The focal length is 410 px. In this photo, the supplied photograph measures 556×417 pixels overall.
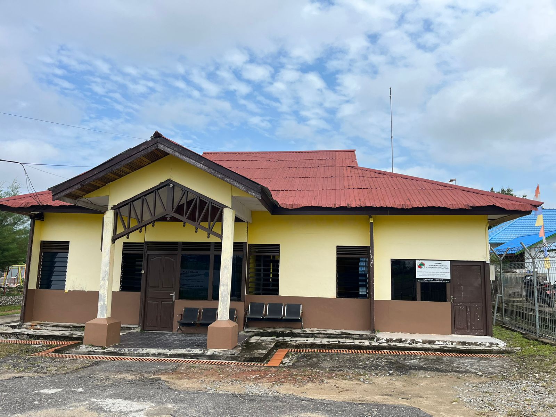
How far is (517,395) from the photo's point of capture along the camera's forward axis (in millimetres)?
5688

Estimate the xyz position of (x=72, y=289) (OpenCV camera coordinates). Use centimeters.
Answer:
(-560, 221, 1106)

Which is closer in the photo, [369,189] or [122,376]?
[122,376]

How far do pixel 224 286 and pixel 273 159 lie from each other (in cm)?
693

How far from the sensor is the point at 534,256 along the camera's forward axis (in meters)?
9.89

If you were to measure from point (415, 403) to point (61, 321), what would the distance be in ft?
31.4

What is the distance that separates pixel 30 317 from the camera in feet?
36.1

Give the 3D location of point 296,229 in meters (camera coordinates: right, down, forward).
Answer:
(0.47, 0.54, 10.52)

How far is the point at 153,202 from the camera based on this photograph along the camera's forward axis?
971 cm

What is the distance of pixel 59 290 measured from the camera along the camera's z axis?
11.1 meters

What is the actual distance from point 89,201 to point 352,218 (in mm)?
6352

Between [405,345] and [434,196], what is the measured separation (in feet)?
11.9

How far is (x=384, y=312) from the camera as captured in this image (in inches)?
390

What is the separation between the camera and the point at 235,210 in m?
8.89

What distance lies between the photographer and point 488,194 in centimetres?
993

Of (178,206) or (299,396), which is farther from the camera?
(178,206)

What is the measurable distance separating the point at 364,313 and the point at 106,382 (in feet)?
19.9

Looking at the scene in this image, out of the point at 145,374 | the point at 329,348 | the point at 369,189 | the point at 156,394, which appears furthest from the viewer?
the point at 369,189

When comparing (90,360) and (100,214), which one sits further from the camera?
(100,214)

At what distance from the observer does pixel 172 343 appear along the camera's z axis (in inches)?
341

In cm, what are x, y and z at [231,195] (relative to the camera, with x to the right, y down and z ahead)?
(-97, -27, 857)

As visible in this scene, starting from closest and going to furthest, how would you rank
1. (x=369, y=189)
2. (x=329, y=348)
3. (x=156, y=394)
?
(x=156, y=394)
(x=329, y=348)
(x=369, y=189)

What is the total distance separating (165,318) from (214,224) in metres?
3.60
